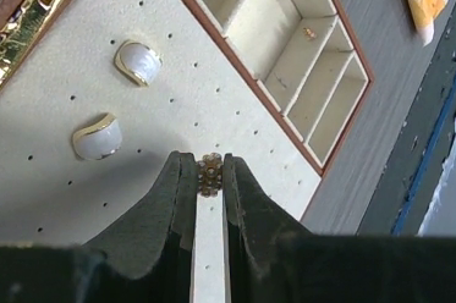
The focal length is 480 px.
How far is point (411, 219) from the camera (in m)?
0.390
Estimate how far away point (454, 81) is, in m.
0.414
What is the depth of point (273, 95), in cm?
20.6
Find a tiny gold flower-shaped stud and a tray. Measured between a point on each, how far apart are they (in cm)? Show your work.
Tiny gold flower-shaped stud: at (212, 174), depth ≈ 14.9 cm
Tray: at (36, 177), depth ≈ 12.3 cm
Offset across the image ≈ 4.5 cm
Depth offset = 14.9 − 12.3 = 2.6 cm
Total distance = √(offset across the image² + depth offset²) = √(4.5² + 2.6²) = 5.2 cm
